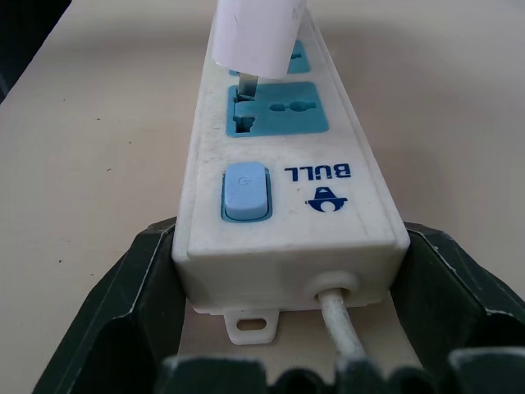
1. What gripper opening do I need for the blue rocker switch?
Approx. 0.4 inches
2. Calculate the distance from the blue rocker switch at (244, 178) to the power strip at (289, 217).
Approx. 0.6 inches
